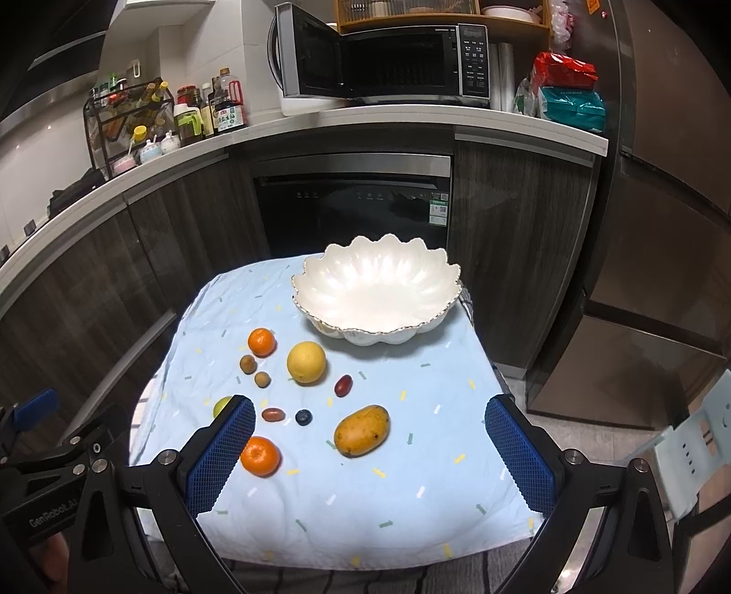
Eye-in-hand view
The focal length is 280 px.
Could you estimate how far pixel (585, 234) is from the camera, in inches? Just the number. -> 19.2
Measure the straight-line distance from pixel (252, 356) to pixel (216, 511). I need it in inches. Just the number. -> 9.4
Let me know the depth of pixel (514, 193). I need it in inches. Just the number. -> 20.2
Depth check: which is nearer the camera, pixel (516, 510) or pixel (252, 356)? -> pixel (516, 510)
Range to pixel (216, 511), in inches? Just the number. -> 9.2
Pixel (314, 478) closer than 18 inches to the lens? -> yes
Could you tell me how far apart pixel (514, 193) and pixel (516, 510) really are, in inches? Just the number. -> 22.9
